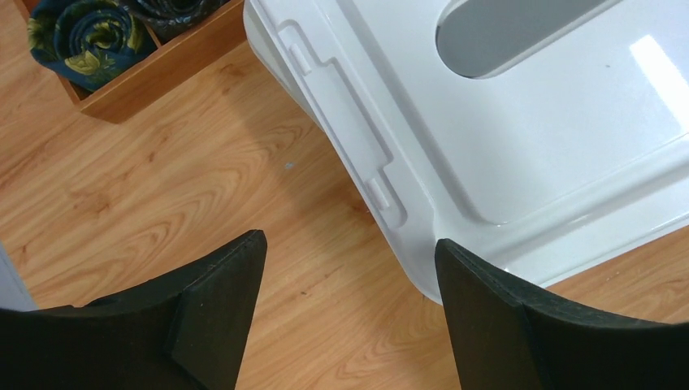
Is the spot at (315, 348) less than 63 centimetres away from where the picture was taken? Yes or no? Yes
Camera-to-spot at (543, 314) range? Spell it out. Seven centimetres
Please tell me the depth of the spot at (587, 246) as seen from the camera. Spell it out. Fifteen centimetres
Guess how far the spot at (580, 141) is from the lens. Spell it out. Fifteen centimetres
How far does the camera sit from the spot at (541, 236)? Spell it out. Fifteen centimetres
